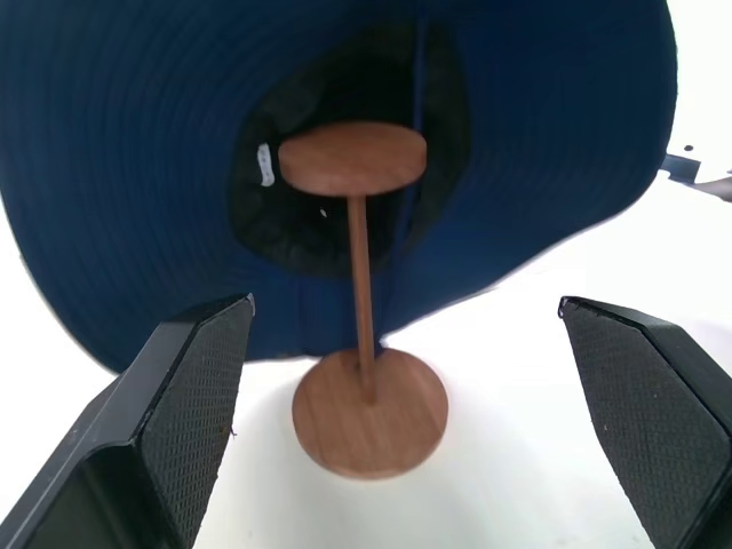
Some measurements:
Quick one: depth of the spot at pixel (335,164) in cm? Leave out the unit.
21.1
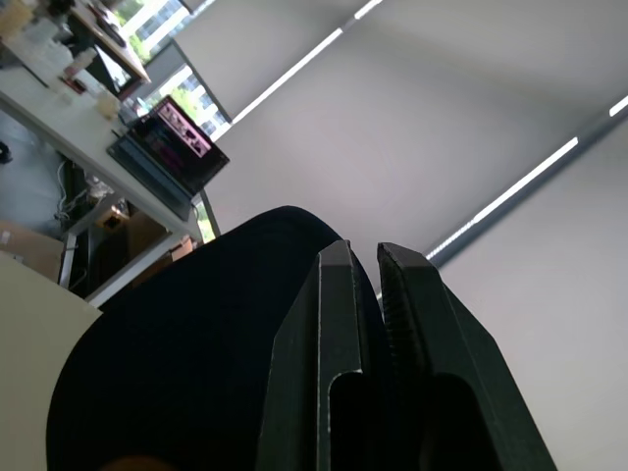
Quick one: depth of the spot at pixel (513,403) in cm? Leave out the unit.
6.0
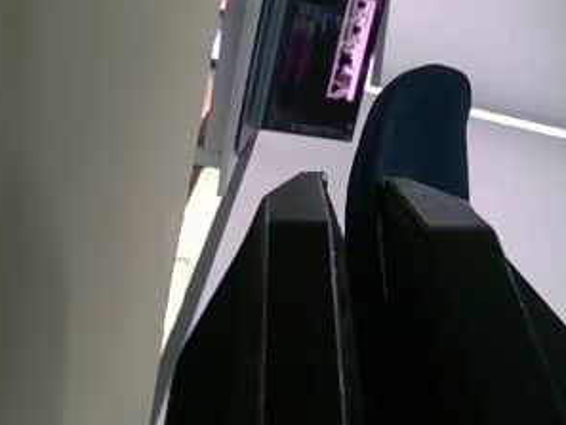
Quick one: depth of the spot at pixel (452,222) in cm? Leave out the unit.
7.5
